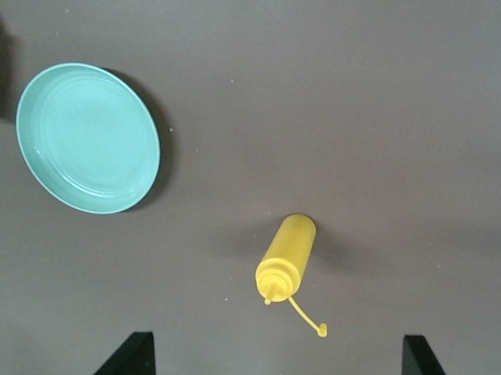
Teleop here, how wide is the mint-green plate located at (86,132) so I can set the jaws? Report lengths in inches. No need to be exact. It measures about 8 in.
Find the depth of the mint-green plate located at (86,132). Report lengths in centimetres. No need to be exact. I'd estimate 56 cm.
